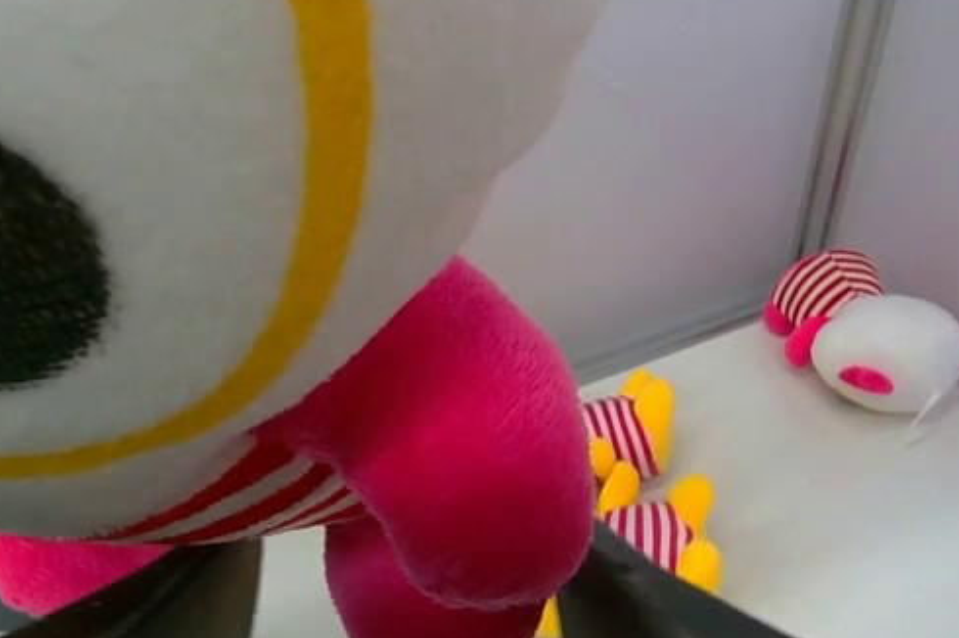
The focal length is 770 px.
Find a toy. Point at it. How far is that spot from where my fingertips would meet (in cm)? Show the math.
Where the fingertips would meet: at (405, 522), depth ≈ 14.9 cm
Toy: at (891, 353), depth ≈ 61.5 cm
Forward = object depth − fingertip depth = 61.5 − 14.9 = 46.6 cm
Right of the fingertips ≈ 38.1 cm
Down from the fingertips ≈ -7.2 cm
Straight-line distance = √(forward² + right² + down²) = √(46.6² + 38.1² + (-7.2)²) = 60.6 cm
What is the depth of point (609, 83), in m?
0.65
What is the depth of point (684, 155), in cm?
72.1
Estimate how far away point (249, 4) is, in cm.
4.2
